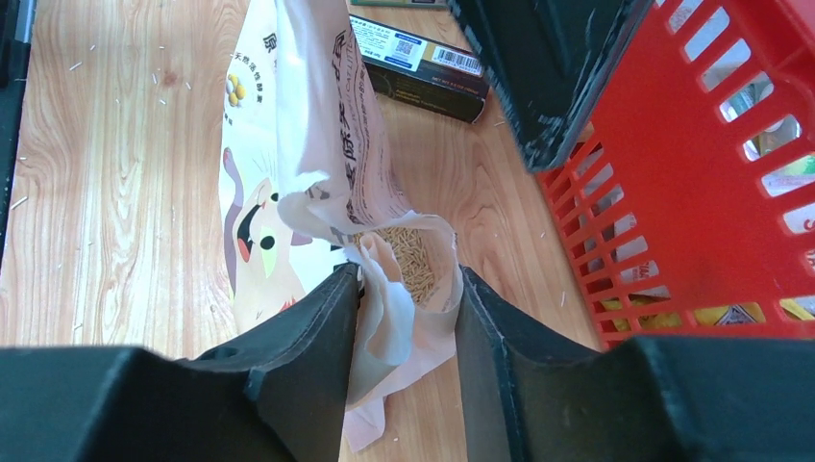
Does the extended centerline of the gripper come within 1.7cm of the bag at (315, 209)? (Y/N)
N
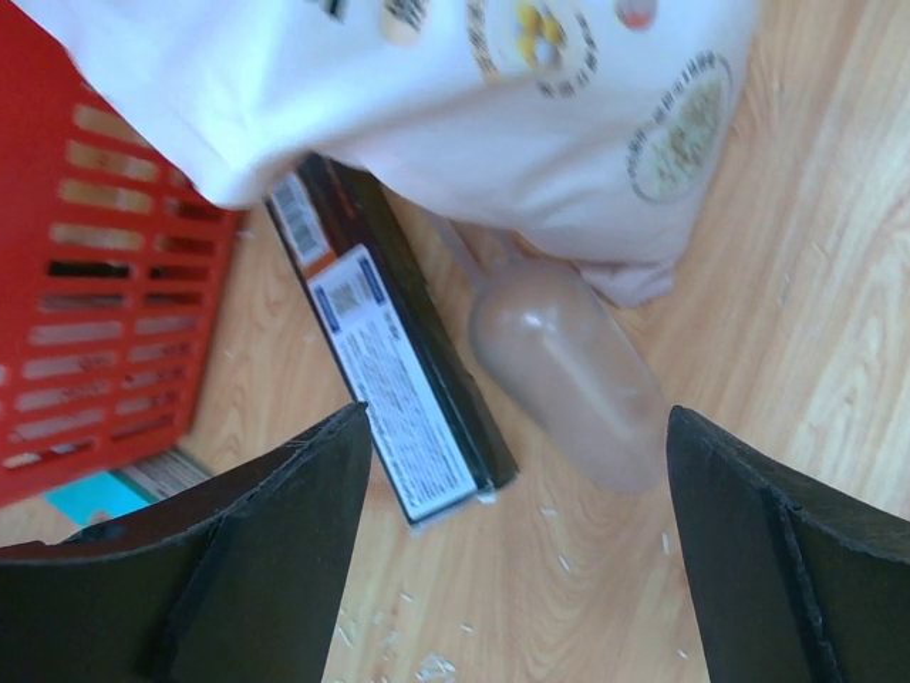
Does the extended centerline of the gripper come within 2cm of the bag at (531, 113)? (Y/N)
N
